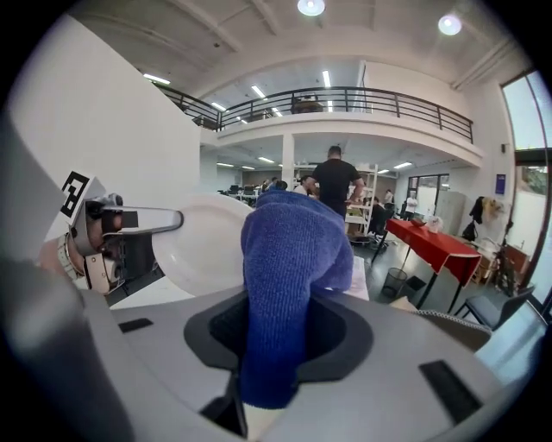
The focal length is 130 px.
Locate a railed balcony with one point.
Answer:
[344,103]

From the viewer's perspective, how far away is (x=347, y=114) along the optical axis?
2.111 m

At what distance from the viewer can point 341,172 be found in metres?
1.378

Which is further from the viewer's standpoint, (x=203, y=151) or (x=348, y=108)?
(x=203, y=151)

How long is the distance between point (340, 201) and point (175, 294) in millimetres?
1651

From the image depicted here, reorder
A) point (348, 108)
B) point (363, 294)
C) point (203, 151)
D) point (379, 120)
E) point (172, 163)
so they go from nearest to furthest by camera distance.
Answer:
1. point (363, 294)
2. point (172, 163)
3. point (379, 120)
4. point (348, 108)
5. point (203, 151)

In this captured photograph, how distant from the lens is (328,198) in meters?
1.531

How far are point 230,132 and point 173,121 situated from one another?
2.325 metres

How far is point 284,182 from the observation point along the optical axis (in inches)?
95.28

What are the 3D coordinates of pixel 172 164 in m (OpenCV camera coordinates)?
(-1.431, -0.764, 1.378)

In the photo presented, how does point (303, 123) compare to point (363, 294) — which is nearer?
point (363, 294)

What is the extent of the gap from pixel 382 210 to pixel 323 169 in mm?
2092

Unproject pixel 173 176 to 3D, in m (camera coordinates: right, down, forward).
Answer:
(-1.428, -0.605, 1.424)

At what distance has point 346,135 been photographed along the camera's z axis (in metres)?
2.431

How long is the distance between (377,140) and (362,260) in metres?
3.403

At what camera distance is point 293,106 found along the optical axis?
2814 mm

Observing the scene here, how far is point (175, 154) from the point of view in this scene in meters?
1.382

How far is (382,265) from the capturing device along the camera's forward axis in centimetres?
159.0
